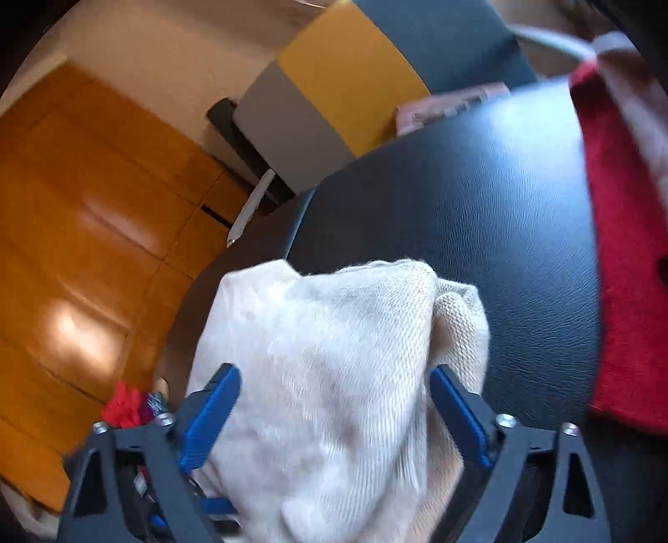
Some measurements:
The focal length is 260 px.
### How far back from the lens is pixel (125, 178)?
40.5 in

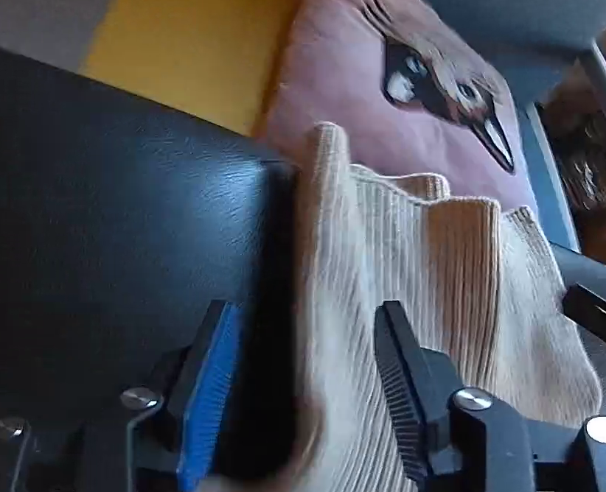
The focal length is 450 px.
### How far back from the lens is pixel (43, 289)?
5.3 in

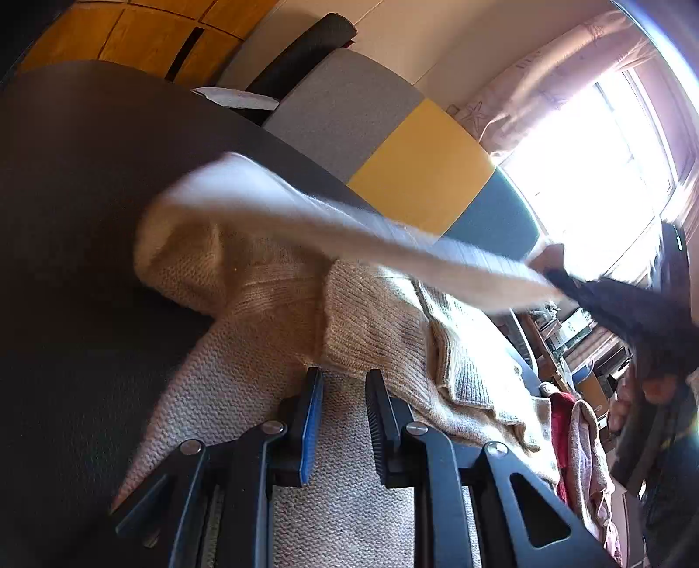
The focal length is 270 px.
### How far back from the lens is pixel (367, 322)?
6.1 in

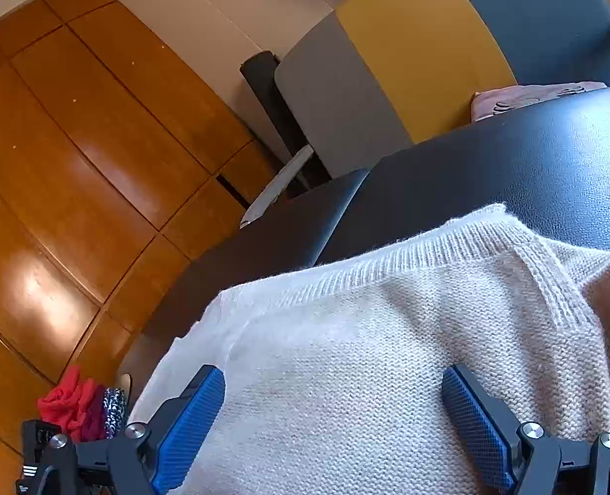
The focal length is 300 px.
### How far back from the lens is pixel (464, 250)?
6.8 in

